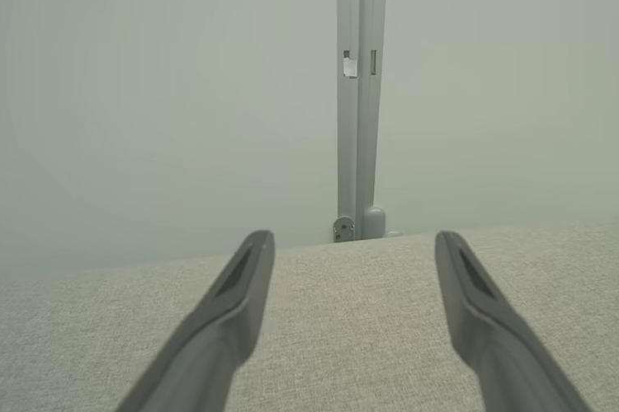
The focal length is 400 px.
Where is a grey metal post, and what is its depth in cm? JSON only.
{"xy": [356, 86], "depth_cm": 60.1}
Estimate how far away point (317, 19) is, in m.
0.540
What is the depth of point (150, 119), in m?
0.550
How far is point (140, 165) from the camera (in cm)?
57.3
